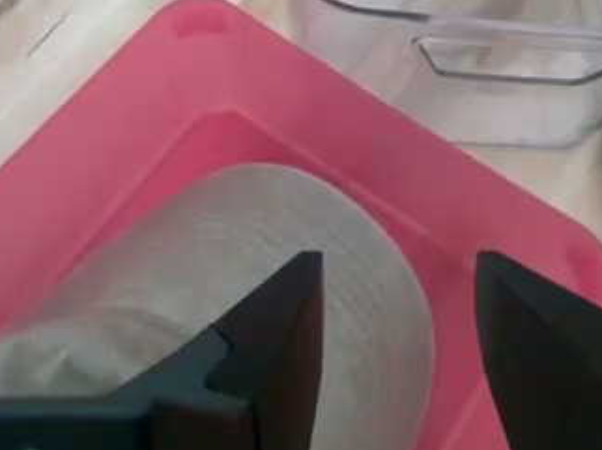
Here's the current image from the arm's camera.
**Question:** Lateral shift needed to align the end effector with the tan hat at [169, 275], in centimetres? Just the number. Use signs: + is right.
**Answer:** -7.2

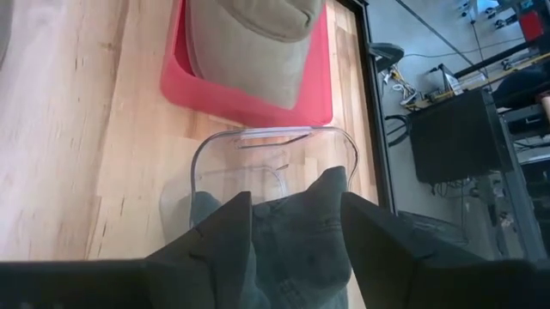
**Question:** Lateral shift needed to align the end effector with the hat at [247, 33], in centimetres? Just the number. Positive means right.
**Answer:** -3.6

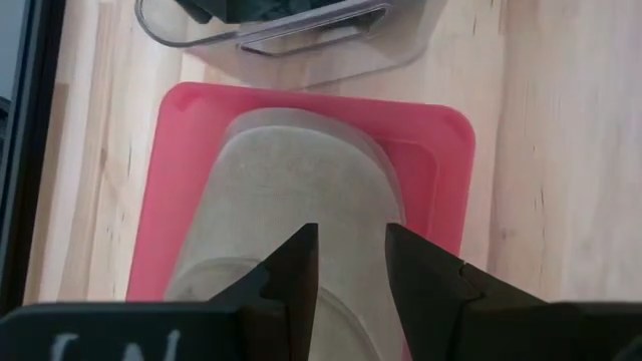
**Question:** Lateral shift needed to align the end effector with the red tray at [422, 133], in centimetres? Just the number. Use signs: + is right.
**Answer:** +6.1

